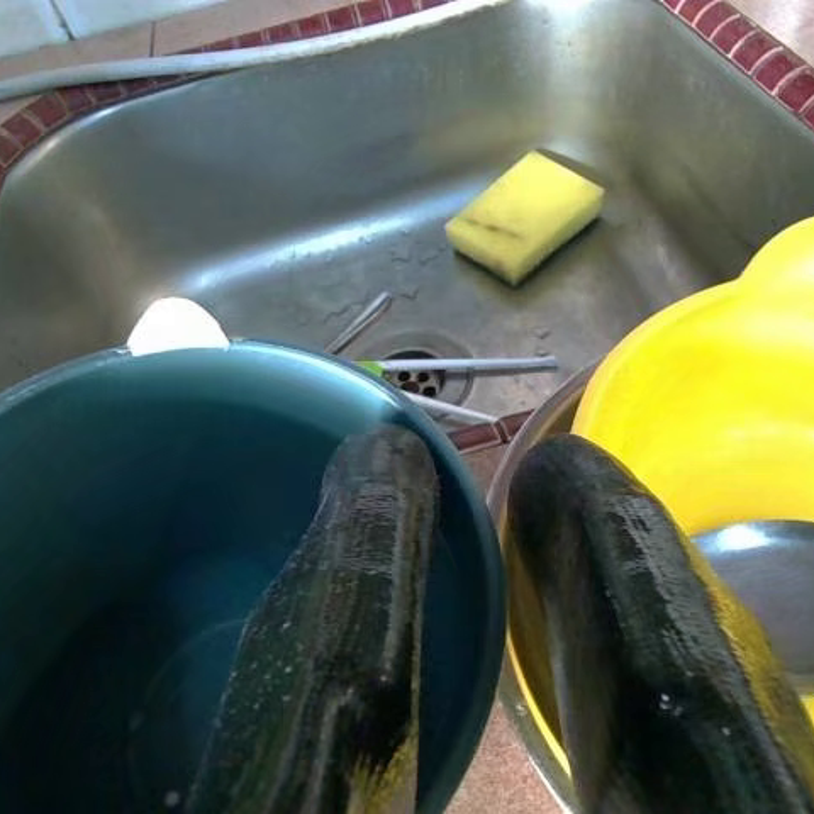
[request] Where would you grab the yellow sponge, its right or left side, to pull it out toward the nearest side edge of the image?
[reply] Right.
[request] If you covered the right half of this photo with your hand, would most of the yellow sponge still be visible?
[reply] No.
